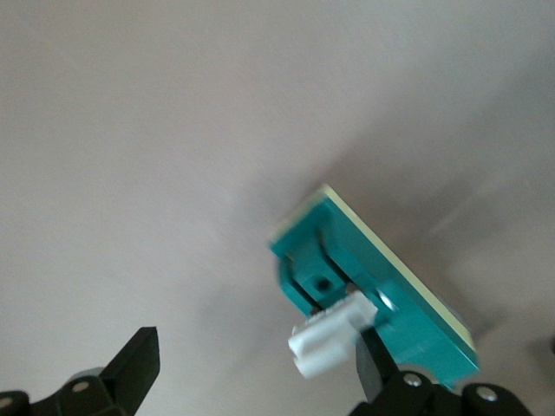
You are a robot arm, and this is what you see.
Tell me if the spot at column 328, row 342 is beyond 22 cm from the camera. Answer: Nope.
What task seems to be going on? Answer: Gripping or moving a held object
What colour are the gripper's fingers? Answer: The gripper's fingers are black.
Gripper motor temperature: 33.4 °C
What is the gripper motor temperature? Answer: The gripper motor temperature is 33.4 °C.
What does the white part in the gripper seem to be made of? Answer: It seems to be made of plastic.
